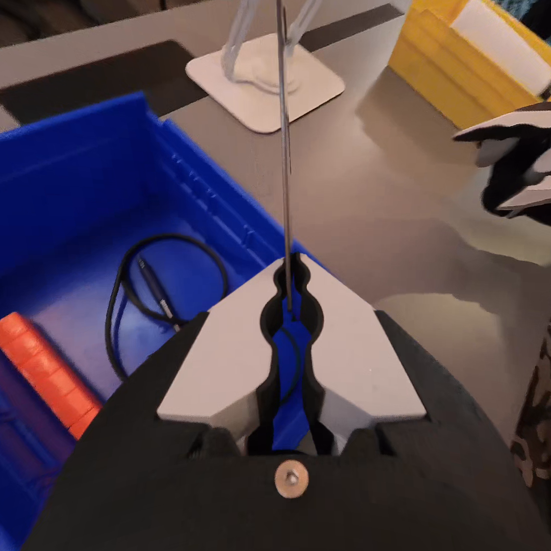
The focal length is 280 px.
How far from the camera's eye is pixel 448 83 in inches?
19.26

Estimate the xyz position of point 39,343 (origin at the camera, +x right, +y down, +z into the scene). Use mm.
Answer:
(-180, 54, 224)

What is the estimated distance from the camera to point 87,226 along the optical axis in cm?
29.0

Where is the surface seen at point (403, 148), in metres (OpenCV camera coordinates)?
(0.217, -0.210, 0.457)

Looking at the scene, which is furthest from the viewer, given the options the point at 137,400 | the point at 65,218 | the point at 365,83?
the point at 365,83

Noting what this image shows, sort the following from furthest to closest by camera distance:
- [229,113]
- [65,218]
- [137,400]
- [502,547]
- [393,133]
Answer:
[393,133] → [229,113] → [65,218] → [137,400] → [502,547]

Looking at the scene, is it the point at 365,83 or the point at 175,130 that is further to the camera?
the point at 365,83

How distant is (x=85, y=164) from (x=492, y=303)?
1.590 ft

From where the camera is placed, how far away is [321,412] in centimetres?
6.9

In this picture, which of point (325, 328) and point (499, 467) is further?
point (325, 328)

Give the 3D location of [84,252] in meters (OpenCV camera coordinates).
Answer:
(-0.183, -0.021, 0.282)

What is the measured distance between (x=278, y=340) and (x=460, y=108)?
0.545 meters

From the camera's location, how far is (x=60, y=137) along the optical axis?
22.6 cm

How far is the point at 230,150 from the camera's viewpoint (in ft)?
1.244

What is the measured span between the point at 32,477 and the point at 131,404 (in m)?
0.152

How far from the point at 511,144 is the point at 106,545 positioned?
41.7 cm

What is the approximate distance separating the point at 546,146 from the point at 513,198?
4.41 inches

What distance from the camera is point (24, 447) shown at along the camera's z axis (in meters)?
0.167

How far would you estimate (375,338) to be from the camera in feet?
0.267

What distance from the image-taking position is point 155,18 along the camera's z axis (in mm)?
466

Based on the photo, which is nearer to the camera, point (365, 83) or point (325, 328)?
point (325, 328)

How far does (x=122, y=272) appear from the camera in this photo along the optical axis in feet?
0.894

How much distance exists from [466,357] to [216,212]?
0.327 metres
